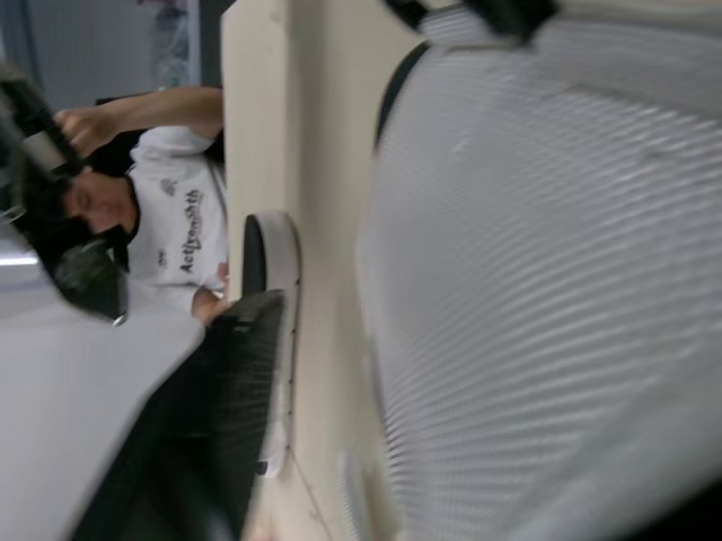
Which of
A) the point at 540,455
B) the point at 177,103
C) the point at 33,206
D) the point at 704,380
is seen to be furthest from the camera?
the point at 177,103

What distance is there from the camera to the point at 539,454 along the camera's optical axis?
89mm

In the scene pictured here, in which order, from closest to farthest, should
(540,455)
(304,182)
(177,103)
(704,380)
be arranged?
(704,380) < (540,455) < (304,182) < (177,103)

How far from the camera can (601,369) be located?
0.257 ft

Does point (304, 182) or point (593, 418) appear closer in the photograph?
point (593, 418)

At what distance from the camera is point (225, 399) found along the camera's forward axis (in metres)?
0.065

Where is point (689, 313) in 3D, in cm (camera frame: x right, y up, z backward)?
(5.1, -0.7, -6.8)

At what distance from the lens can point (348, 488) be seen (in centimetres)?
25.9

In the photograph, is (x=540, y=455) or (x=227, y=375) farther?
(x=540, y=455)

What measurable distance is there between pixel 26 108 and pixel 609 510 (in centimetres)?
24.9

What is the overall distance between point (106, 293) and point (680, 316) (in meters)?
0.227

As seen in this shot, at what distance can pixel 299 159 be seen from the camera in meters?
0.323

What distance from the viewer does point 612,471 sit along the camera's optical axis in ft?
0.253

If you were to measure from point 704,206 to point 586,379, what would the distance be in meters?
0.035

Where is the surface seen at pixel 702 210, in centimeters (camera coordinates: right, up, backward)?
(5.1, 0.9, -6.6)

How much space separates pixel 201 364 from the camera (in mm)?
68

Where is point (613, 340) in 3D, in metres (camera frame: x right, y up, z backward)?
(0.047, -0.013, -0.081)

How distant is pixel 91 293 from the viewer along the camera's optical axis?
21.4 cm

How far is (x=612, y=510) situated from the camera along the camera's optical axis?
0.253 feet

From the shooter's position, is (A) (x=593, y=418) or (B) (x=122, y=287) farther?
(B) (x=122, y=287)

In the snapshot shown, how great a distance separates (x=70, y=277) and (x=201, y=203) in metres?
0.801

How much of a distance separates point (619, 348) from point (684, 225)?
0.92 inches
